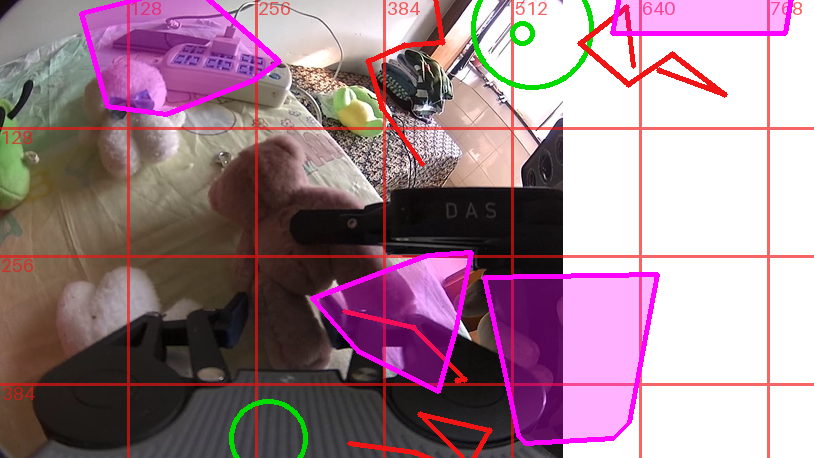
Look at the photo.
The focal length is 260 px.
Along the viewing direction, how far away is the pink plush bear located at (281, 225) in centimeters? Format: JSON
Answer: {"answer_cm": 15.0}
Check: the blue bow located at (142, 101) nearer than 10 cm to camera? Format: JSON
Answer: {"answer": false}
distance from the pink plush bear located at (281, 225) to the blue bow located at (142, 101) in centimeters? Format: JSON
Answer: {"answer_cm": 16.1}
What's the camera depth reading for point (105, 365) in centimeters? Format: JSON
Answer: {"answer_cm": 5.3}
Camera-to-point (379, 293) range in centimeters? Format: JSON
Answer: {"answer_cm": 12.7}
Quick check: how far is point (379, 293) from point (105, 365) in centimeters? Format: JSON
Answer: {"answer_cm": 12.2}
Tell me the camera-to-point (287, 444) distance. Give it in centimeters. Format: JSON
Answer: {"answer_cm": 3.9}
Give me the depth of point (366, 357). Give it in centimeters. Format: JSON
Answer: {"answer_cm": 6.8}
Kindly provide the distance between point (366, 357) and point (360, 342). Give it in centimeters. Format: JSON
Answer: {"answer_cm": 0.9}
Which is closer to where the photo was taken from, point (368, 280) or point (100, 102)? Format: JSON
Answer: {"answer": "point (368, 280)"}
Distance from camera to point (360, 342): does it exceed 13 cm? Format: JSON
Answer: {"answer": false}
